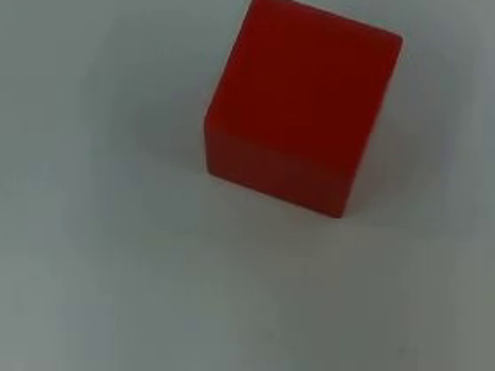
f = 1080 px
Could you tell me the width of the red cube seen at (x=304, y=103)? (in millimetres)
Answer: 50 millimetres
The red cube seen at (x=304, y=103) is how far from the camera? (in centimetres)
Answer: 33.0 centimetres
